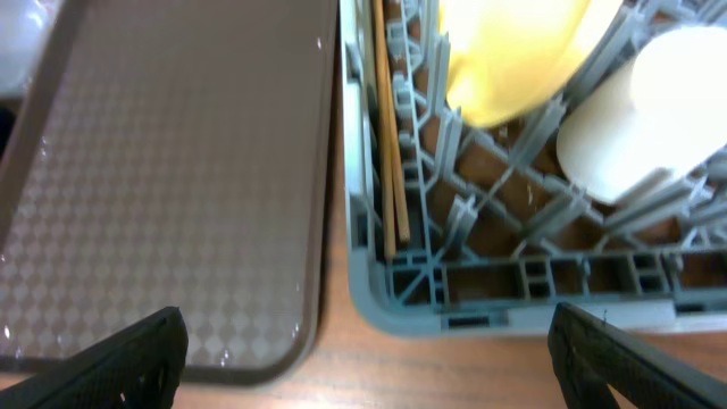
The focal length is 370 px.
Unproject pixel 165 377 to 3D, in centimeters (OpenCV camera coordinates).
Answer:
(-4.6, 4.1, 8.6)

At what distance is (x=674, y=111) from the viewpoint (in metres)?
0.179

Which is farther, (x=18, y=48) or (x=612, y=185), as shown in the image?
(x=18, y=48)

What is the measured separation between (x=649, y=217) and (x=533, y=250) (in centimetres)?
6.6

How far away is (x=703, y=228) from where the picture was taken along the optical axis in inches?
9.30

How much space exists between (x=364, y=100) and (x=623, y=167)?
15.2cm

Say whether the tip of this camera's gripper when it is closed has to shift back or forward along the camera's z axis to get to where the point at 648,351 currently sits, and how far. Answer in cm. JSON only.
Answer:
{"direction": "back", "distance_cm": 2.7}

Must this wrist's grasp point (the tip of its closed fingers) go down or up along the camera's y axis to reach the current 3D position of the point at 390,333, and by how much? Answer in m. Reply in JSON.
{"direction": "down", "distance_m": 0.022}

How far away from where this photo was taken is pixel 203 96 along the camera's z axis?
0.336 meters

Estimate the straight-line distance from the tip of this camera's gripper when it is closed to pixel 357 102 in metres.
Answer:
0.135

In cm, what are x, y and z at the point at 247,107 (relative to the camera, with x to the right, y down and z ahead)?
(-10.0, -8.4, 32.5)

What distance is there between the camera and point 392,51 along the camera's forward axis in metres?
0.314

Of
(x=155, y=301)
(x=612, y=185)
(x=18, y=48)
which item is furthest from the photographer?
(x=18, y=48)

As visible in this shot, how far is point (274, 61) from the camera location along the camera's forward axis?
1.105 ft

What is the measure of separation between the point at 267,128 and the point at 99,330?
8.06 inches

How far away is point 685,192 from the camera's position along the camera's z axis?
0.187m

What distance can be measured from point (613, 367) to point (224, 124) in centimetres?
32.0

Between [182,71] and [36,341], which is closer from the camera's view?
[36,341]

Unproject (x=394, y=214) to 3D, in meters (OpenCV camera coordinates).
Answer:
(0.024, 0.008, 0.261)

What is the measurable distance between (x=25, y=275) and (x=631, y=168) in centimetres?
44.9

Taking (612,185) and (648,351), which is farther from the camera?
(612,185)

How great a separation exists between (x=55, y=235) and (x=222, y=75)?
20.0 cm

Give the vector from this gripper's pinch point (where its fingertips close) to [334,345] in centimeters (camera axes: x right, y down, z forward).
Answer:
(-1.7, 6.4, 16.0)

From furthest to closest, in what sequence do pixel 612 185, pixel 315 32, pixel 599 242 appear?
pixel 315 32 > pixel 599 242 > pixel 612 185

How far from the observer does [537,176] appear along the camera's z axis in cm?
26.1

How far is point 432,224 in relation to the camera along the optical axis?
0.842 ft

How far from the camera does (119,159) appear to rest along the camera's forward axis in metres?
0.327
